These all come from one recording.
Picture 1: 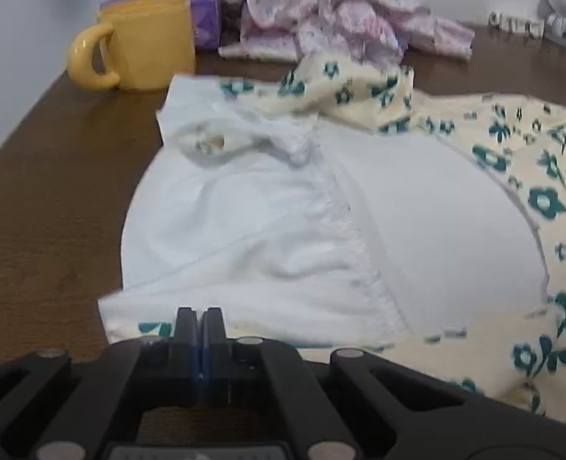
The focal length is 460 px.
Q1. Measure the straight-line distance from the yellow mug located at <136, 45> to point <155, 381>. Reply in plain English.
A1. The vector from the yellow mug located at <136, 45> to point <155, 381> has a length of 368 mm.

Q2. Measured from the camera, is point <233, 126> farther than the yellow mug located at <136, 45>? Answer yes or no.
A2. No

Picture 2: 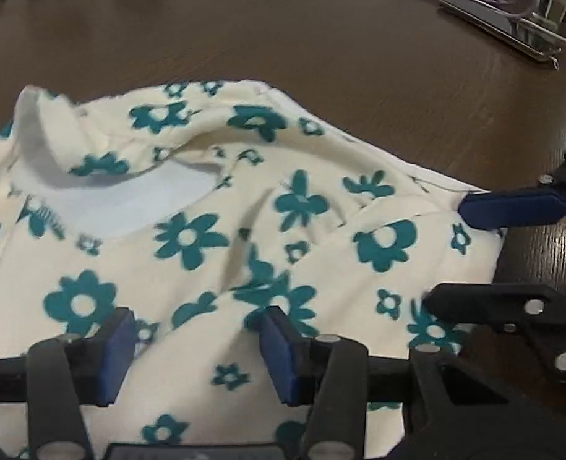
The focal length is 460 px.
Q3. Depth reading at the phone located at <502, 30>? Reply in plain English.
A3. From the viewpoint of this photo, the phone located at <502, 30> is 484 mm away.

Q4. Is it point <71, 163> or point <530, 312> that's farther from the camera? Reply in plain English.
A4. Between point <71, 163> and point <530, 312>, the one lying at greater depth is point <71, 163>.

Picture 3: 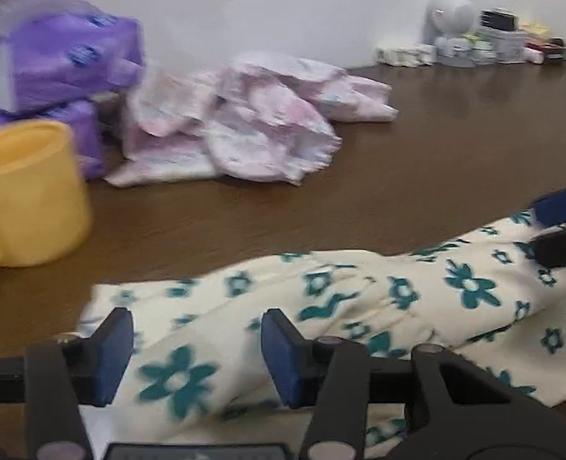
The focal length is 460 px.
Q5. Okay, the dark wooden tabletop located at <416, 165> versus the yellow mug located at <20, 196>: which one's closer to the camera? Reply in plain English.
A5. Between the dark wooden tabletop located at <416, 165> and the yellow mug located at <20, 196>, the one more in the foreground is the yellow mug.

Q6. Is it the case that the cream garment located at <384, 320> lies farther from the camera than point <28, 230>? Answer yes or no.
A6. No

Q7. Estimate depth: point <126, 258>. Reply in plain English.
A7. From the lens, point <126, 258> is about 296 mm away.

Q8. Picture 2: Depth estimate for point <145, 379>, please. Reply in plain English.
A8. The depth of point <145, 379> is 146 mm.

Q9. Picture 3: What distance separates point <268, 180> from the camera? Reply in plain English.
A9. Point <268, 180> has a depth from the camera of 372 mm.

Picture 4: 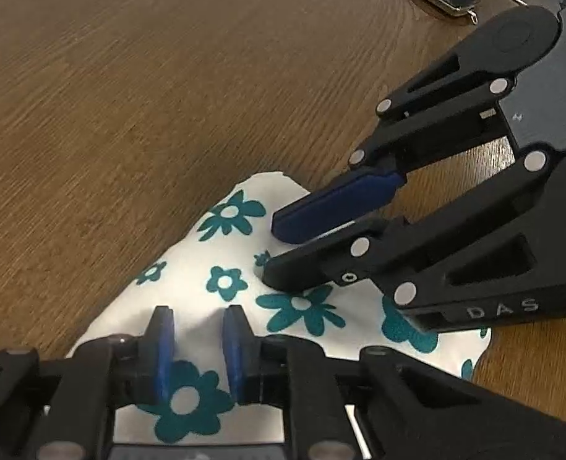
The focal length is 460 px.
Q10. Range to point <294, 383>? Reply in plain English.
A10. The camera is separated from point <294, 383> by 91 mm.

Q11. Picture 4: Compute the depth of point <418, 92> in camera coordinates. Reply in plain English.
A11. The camera sees point <418, 92> at a depth of 178 mm.

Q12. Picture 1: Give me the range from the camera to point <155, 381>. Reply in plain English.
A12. The distance from the camera to point <155, 381> comes out to 96 mm.

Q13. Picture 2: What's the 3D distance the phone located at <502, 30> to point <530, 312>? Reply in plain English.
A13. The vector from the phone located at <502, 30> to point <530, 312> has a length of 467 mm.

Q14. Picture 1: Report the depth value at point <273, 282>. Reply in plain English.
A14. The distance from the camera to point <273, 282> comes out to 212 mm.

